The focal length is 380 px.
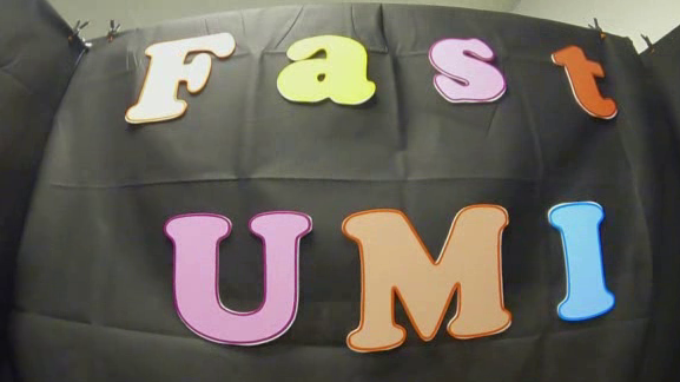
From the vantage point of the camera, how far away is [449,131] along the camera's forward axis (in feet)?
2.660

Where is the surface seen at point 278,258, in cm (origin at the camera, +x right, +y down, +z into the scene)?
(-11.8, 14.9, 70.2)

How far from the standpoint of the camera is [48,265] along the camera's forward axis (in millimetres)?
681

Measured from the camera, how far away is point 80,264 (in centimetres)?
69.1

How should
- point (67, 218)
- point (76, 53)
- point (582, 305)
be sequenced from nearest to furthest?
point (582, 305)
point (67, 218)
point (76, 53)

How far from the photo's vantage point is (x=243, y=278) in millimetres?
693

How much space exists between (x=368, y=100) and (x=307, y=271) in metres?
0.466

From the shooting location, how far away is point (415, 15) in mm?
979

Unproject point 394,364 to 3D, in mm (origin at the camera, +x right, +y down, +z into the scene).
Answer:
(111, 367, 628)

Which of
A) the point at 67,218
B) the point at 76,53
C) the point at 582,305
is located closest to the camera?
the point at 582,305

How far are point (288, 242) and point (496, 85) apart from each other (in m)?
0.674

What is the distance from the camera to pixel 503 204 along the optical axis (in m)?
0.733

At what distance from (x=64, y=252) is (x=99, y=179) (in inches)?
8.89

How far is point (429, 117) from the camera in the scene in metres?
0.829

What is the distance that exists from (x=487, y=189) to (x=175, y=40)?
99.9cm

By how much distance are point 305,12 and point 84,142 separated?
76.8 centimetres

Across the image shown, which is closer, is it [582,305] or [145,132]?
[582,305]

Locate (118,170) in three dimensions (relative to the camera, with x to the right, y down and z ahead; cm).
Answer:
(-53.7, -6.8, 79.6)

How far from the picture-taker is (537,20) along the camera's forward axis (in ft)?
3.240

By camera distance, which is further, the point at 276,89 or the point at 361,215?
the point at 276,89

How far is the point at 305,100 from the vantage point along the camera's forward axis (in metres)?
0.865

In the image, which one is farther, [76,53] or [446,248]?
[76,53]

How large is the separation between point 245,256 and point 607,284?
2.586ft
